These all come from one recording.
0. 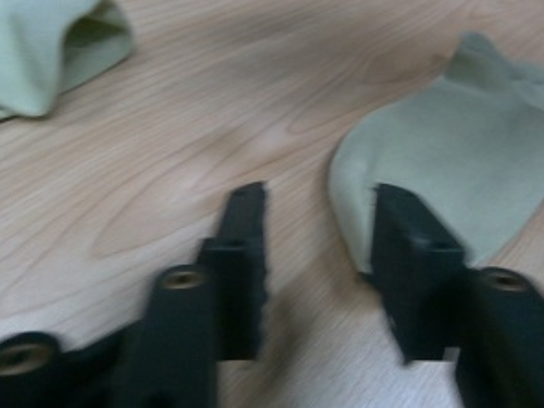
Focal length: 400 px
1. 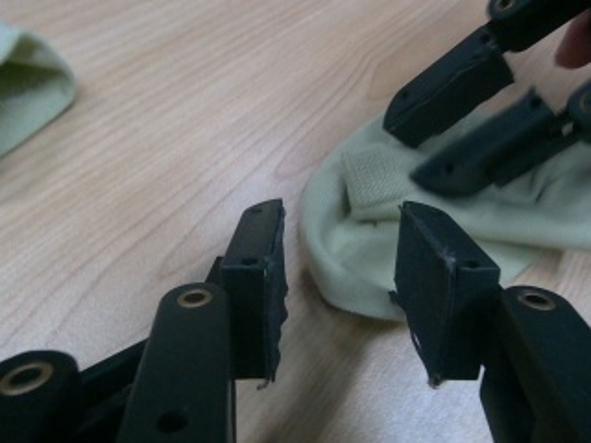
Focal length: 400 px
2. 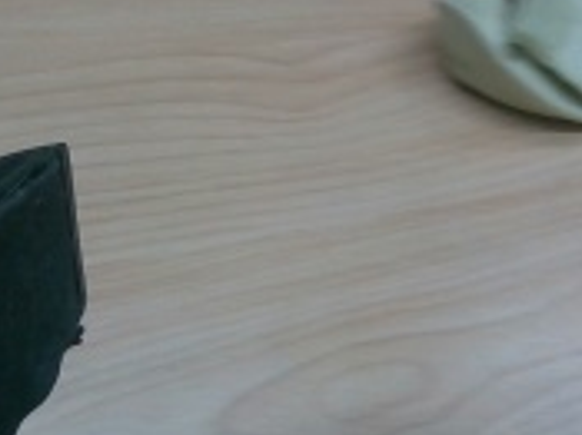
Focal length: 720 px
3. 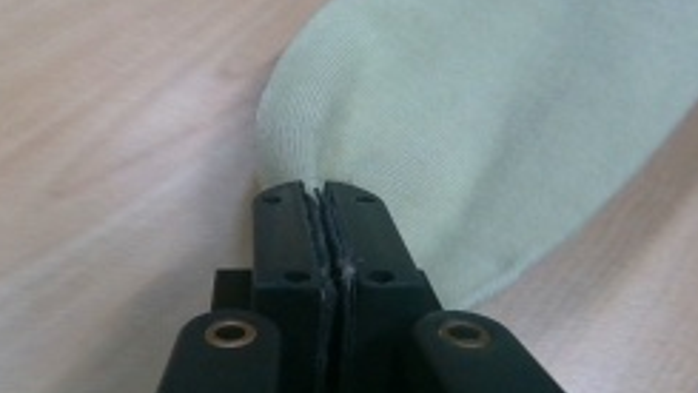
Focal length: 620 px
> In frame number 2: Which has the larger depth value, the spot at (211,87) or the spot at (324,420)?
the spot at (211,87)
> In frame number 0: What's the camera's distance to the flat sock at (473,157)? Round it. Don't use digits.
eighteen centimetres
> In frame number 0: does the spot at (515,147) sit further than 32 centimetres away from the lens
no
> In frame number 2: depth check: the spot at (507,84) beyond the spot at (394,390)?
yes
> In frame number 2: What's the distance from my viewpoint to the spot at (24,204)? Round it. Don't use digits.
eight centimetres
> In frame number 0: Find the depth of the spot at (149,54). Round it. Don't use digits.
eighteen centimetres
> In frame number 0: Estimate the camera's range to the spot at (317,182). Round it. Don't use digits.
sixteen centimetres
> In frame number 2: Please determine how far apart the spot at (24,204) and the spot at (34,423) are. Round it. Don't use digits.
eight centimetres
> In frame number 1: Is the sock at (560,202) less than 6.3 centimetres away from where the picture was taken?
no
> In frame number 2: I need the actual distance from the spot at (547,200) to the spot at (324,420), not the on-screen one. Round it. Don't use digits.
nine centimetres
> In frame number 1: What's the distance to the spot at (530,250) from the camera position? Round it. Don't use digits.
thirteen centimetres
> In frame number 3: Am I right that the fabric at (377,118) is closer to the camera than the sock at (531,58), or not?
yes
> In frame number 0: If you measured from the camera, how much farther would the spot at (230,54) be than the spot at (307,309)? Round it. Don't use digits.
seven centimetres
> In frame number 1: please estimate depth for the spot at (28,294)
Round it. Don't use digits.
eleven centimetres
